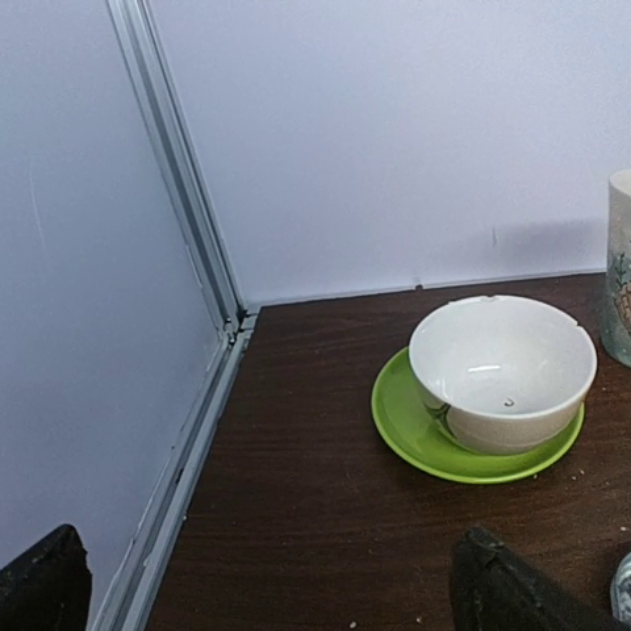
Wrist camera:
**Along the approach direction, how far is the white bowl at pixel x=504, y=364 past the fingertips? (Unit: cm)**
18.2

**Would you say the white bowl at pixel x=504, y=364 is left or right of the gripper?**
right

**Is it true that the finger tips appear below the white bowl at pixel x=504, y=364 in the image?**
yes

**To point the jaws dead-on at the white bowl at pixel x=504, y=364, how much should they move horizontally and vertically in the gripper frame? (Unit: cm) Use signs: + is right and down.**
(16.4, 5.1)

